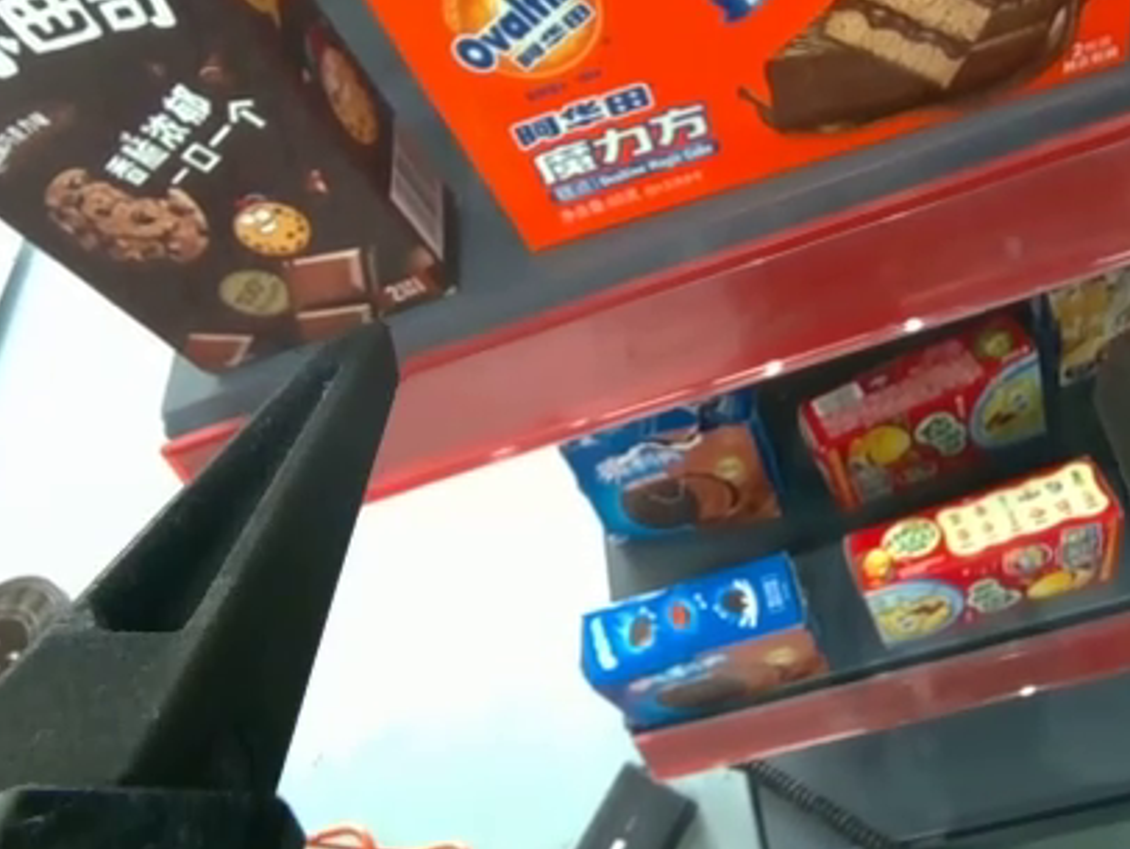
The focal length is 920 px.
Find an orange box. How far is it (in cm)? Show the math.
Pixel: (758, 45)
Endpoints: (418, 77), (1067, 77)
Size in pixels = 1067 - 418 = 649 px
Physical size: about 15.1 cm
Distance = focal length * physical size / size in pixels = 920 * 15.1 / 649 = 21.4 cm
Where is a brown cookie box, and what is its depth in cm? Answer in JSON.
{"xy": [118, 129], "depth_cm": 19.0}
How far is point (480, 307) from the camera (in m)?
0.239
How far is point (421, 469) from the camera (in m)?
0.251
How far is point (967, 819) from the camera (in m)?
0.726
